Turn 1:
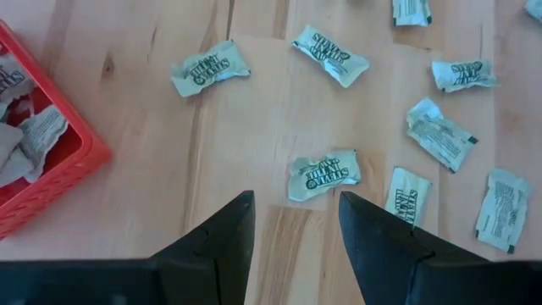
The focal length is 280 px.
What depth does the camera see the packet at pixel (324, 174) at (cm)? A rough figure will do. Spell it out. twenty centimetres
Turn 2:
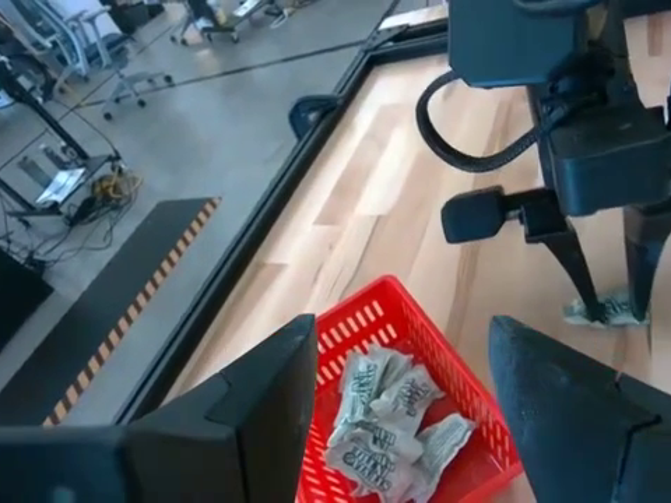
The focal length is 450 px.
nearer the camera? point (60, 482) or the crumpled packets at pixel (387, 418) point (60, 482)
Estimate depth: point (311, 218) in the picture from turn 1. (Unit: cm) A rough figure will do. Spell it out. twenty centimetres
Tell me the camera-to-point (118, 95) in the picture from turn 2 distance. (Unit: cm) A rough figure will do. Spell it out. four hundred one centimetres
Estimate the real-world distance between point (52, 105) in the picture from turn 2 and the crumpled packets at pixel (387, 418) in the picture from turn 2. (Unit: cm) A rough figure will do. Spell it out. four hundred seventeen centimetres
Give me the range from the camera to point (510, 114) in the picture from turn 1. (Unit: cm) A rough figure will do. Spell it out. twenty-two centimetres
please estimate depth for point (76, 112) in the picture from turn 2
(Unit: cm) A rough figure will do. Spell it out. three hundred sixty-seven centimetres
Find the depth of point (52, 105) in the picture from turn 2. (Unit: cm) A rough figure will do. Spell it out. three hundred fifty-nine centimetres
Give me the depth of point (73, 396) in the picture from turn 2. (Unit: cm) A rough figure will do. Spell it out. one hundred eighty-two centimetres
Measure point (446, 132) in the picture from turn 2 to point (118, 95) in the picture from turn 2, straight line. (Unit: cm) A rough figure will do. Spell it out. four hundred twenty-two centimetres
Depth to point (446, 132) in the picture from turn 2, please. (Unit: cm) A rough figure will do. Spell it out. fifty centimetres
